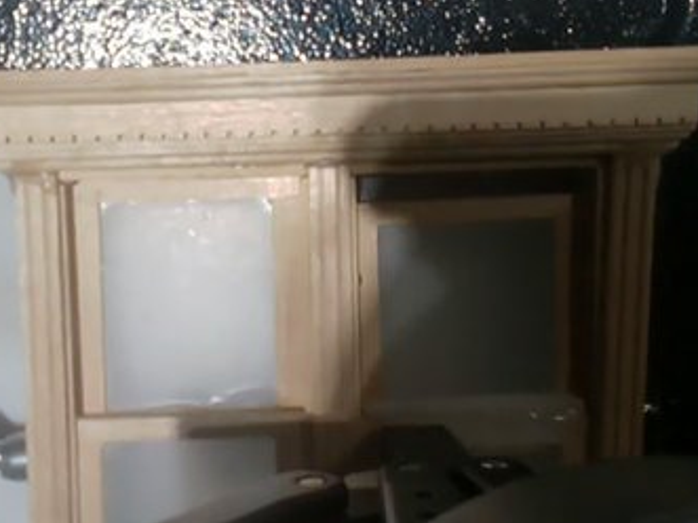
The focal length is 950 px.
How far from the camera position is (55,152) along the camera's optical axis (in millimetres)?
196

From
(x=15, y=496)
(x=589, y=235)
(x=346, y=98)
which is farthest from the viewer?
(x=15, y=496)

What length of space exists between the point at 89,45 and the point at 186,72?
32mm

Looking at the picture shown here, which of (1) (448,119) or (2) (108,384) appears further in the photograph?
(2) (108,384)

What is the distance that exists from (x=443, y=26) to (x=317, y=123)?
0.129 ft

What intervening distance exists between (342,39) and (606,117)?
0.058 metres

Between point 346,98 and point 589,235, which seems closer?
point 346,98

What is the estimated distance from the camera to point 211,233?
0.216m

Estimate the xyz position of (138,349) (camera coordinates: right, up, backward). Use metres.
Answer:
(-0.049, -0.020, -0.219)

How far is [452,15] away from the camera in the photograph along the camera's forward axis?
0.694ft

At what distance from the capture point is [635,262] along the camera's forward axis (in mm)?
211

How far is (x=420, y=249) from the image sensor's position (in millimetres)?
218

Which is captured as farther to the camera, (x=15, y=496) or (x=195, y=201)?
(x=15, y=496)

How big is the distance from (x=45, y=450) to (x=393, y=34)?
4.74 inches

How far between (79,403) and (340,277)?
0.066 m

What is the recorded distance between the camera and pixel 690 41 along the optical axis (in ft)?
0.704

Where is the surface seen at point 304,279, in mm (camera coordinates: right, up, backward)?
(-10, -4, -215)

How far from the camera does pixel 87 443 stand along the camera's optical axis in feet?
0.695

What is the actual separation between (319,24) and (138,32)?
0.040 meters

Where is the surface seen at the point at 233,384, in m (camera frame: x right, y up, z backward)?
(-0.027, -0.029, -0.222)

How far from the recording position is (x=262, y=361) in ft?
0.730

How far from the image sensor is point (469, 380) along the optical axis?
224 mm

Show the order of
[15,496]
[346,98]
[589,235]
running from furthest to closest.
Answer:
[15,496] → [589,235] → [346,98]
